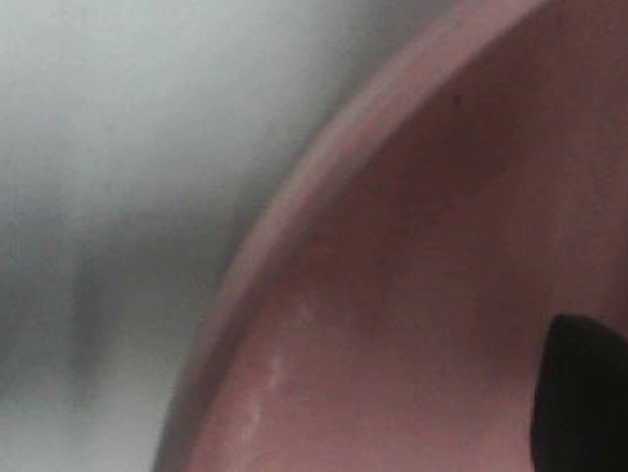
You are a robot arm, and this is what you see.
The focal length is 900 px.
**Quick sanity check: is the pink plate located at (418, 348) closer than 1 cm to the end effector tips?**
No

